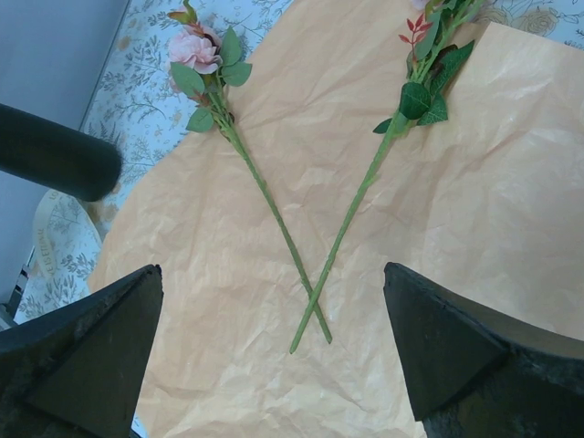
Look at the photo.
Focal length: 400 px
- remaining stroke from the jaw tips to the paper at <511, 203>: 0.119 metres
- lateral correction for the paper at <511, 203>: Right 0.178 metres
